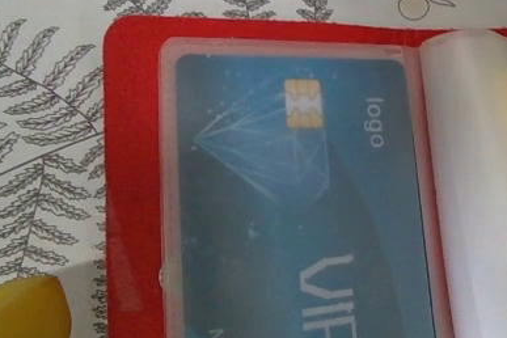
sideways move needed to align with the blue credit card @ (308, 296) in inches?
0.1 in to the left.
What is the forward (approach-axis) distance from the jaw tips to the blue credit card @ (308, 296) in inches?
0.4 in.
